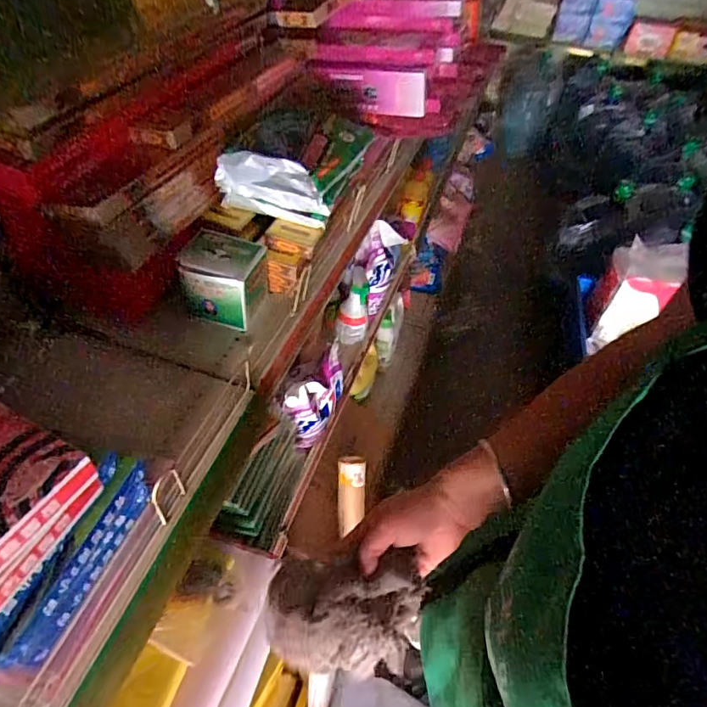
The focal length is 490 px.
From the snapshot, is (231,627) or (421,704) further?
(421,704)

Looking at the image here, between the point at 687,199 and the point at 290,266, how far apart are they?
1.605m

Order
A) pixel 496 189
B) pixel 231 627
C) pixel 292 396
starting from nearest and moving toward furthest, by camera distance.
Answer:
pixel 231 627 < pixel 292 396 < pixel 496 189

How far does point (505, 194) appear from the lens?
1.726 m

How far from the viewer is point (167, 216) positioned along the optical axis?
0.605m

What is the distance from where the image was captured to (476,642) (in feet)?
1.212

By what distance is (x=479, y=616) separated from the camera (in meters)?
0.380

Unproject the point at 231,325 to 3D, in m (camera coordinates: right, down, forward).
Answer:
(-0.150, -0.034, 0.603)

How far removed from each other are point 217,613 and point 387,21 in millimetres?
936

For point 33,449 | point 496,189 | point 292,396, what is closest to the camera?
point 33,449

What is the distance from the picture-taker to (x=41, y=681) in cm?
33.3

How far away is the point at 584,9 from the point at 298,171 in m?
2.490

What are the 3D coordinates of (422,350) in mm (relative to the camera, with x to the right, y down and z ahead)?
(226, -11, 1601)

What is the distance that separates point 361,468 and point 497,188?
126.2 centimetres

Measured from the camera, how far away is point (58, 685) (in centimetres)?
34.3

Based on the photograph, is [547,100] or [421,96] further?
[547,100]

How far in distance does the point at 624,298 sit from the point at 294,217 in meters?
1.087

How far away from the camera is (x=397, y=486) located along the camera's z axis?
4.867ft

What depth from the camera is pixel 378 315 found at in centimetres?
116.4

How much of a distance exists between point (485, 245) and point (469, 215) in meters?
0.132

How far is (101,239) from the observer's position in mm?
515

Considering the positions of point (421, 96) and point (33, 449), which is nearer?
point (33, 449)

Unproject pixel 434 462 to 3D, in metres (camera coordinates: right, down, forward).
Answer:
(0.251, 0.341, 1.507)
